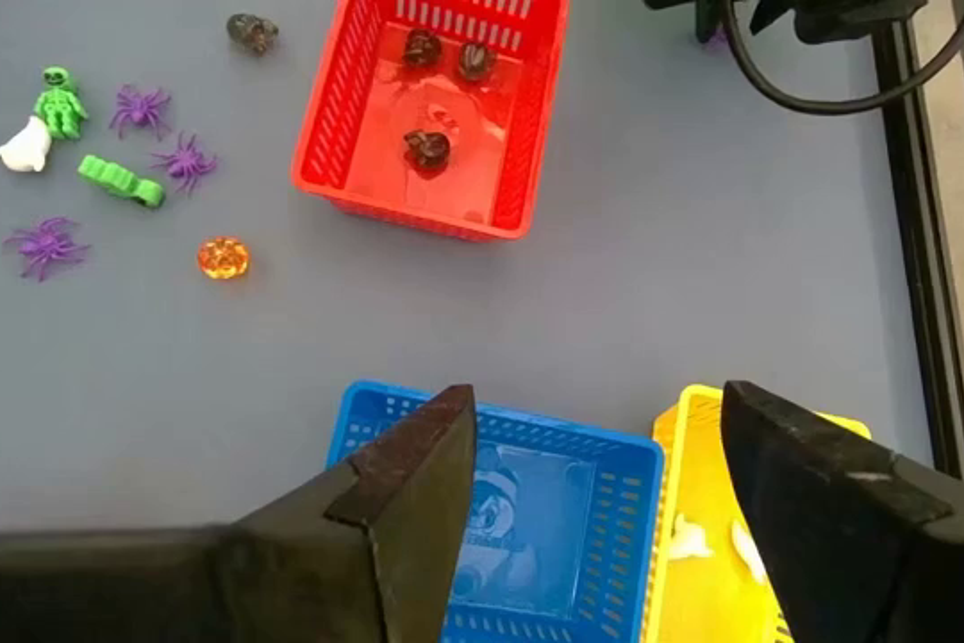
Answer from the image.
Horizontal direction for moving the red basket at <379, 99> to the blue basket at <550, 577>? (left/right)
A. left
B. right
Answer: B
Is the end effector offset to the left relative to the yellow basket at <709, 604>?
A. No
B. Yes
Answer: B
To get to the red basket at <379, 99>, what vertical direction in the photo does the blue basket at <550, 577> need to move in?
A. down
B. up
Answer: B
The red basket at <379, 99> remains still. In the picture, must the yellow basket at <709, 604> travel down or up to get to it?
A. up
B. down
Answer: A
